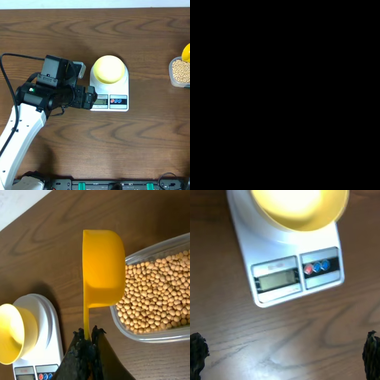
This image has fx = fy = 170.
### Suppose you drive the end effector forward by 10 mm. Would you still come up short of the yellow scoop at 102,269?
yes

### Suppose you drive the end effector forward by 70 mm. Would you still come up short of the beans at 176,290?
yes

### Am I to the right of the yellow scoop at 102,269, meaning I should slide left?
no

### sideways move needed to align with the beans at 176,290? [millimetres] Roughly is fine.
right 119 mm

